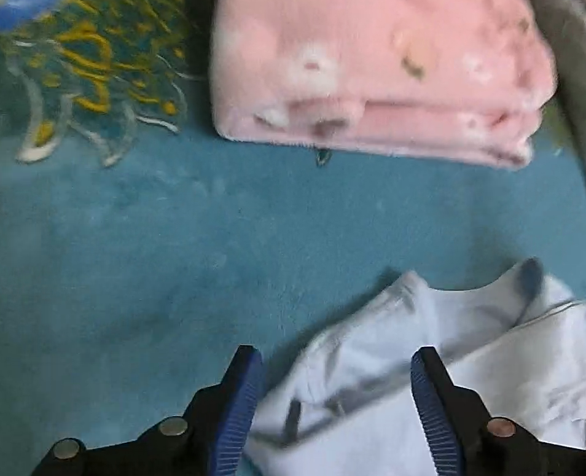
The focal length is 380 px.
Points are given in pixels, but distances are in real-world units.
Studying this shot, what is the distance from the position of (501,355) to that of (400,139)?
182 millimetres

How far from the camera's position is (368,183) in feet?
0.796

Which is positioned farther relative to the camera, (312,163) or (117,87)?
(312,163)

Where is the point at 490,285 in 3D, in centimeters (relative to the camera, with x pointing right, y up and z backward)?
(15.9, -3.8, -27.4)

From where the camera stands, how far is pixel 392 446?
18.3 centimetres

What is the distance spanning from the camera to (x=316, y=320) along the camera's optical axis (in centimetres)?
20.1

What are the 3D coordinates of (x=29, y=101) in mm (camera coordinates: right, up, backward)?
(-143, 73, -157)

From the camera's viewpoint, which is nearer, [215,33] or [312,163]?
[215,33]

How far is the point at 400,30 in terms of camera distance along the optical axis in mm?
200

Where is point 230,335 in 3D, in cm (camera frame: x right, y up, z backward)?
(-3.1, -4.7, -17.8)

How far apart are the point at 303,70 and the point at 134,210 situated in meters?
0.107

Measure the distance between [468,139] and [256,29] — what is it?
16.6 cm

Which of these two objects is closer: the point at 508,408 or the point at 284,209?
the point at 284,209

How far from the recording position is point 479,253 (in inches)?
10.97

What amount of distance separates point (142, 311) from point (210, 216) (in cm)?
5.9

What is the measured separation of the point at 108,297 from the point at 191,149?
87 millimetres

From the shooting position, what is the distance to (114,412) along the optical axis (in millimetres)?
144

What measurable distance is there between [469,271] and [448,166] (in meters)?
0.088

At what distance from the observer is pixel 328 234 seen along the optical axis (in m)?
0.219

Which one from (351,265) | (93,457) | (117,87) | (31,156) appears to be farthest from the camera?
(351,265)

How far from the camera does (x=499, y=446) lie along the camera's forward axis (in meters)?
0.063

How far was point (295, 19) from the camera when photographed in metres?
0.177

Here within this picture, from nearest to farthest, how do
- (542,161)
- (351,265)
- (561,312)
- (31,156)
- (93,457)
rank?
(93,457) < (31,156) < (351,265) < (561,312) < (542,161)
